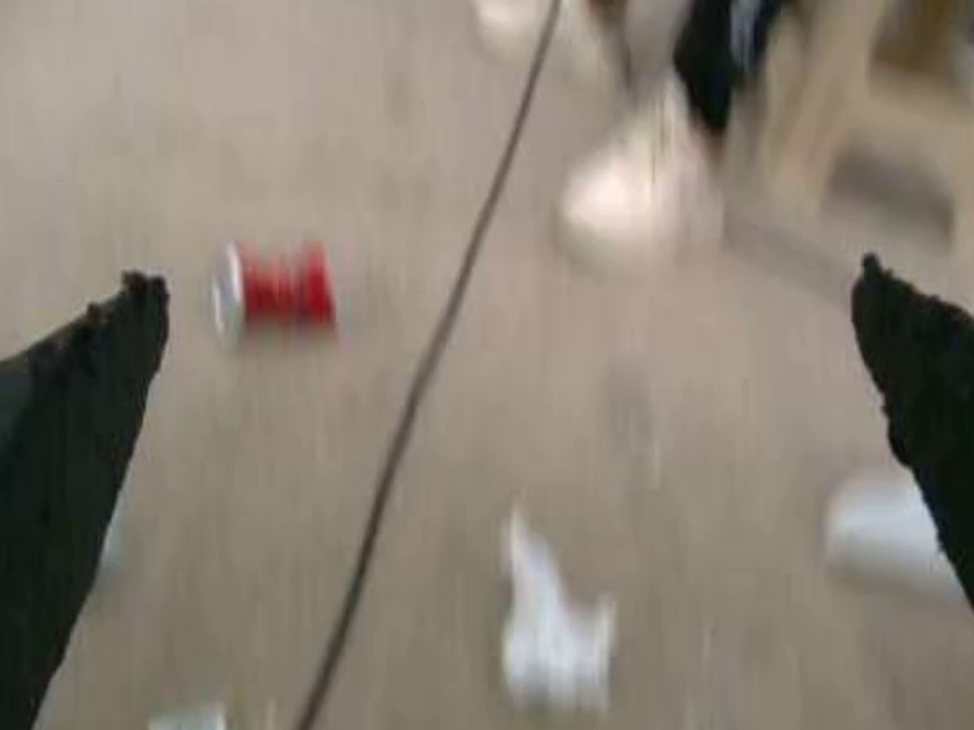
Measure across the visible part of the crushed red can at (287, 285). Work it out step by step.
True size ~ 10.8 cm
Edge pixels: (213, 294), (330, 280)
Size in pixels = sqrt((330 - 213)**2 + (294 - 280)**2) = 118 px
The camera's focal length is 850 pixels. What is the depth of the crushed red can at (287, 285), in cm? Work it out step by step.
Distance from the camera = focal length * true size / size in pixels = 850 * 10.8 / 118 = 77.8 cm
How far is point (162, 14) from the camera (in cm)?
126.3
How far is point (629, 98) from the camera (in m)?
1.453
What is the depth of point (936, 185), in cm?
150.4
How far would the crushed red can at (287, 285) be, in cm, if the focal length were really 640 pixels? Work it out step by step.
Distance from the camera = focal length * true size / size in pixels = 640 * 10.8 / 118 = 58.6 cm
